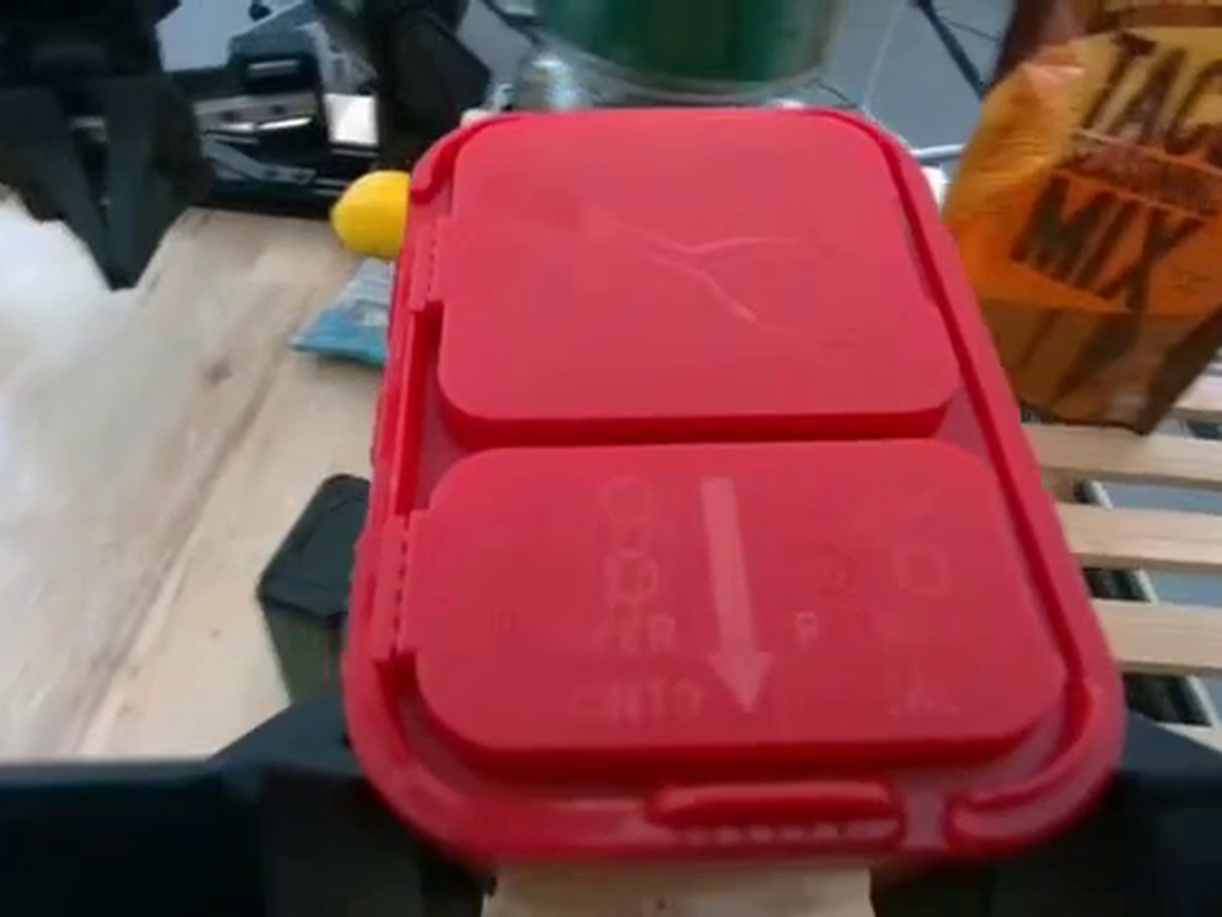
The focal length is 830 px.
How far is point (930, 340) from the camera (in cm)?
7.4
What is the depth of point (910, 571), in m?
0.061
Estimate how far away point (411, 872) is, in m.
0.061
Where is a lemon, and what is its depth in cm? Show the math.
Pixel: (372, 207)
Edges: (364, 253), (375, 172)
Size in pixels = √((375 − 364)² + (253 − 172)²) = 82 px
Actual size ≈ 4.8 cm
Depth = focal length × actual size / size in pixels = 830 × 4.8 / 82 = 48.6 cm
